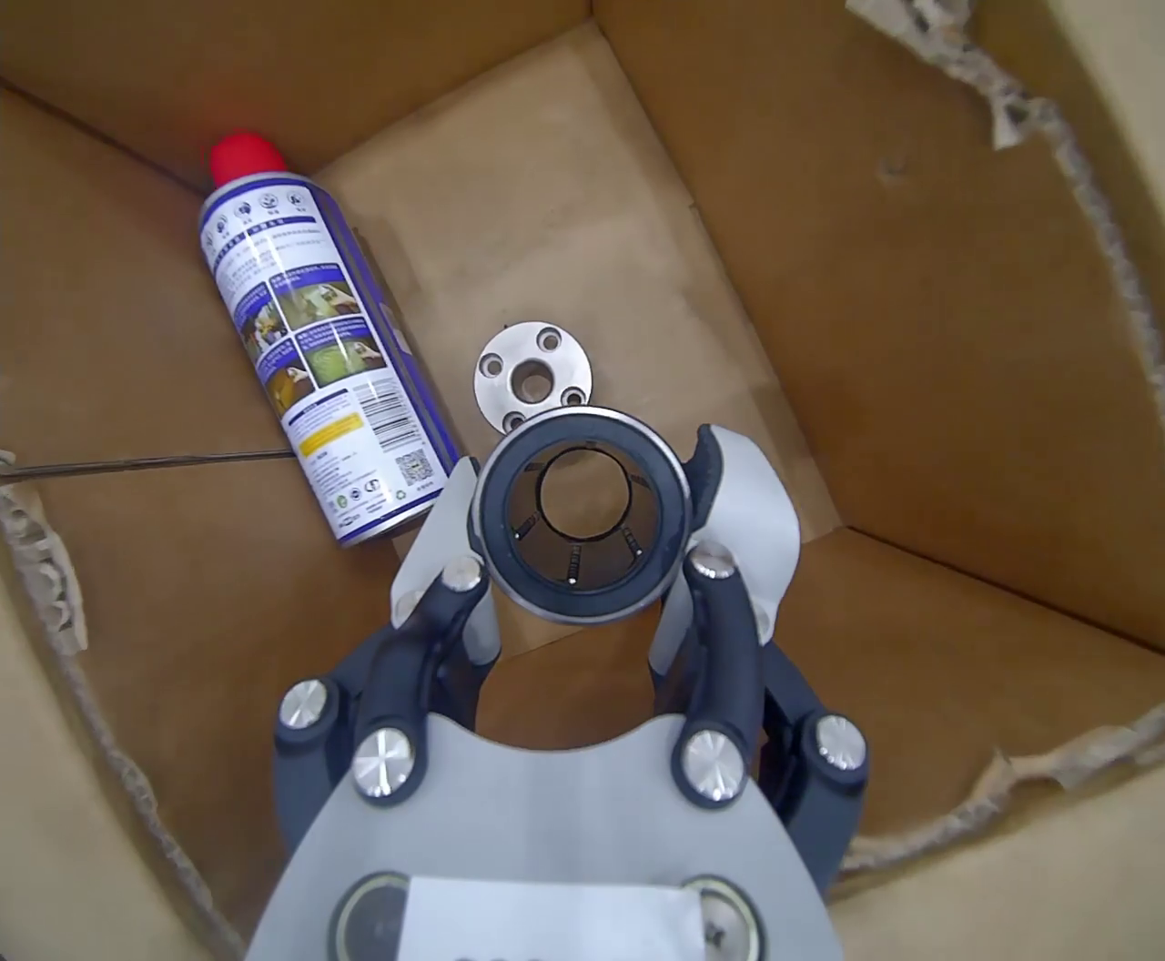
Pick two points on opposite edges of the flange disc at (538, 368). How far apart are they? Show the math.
Actual span ≈ 5.4 cm
Opposite edges: (474, 393), (584, 351)
Span in the image = sqrt((584 - 474)^2 + (393 - 351)^2) = 118 px
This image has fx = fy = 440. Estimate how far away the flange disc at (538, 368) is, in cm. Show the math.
Distance = focal length * actual span / span in the image = 440 * 5.4 / 118 = 20.1 cm
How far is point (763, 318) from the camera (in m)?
0.19
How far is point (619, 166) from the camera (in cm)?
20.9
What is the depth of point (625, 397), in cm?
21.9
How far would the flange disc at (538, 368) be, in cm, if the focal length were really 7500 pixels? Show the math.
Distance = focal length * actual span / span in the image = 7500 * 5.4 / 118 = 343.2 cm
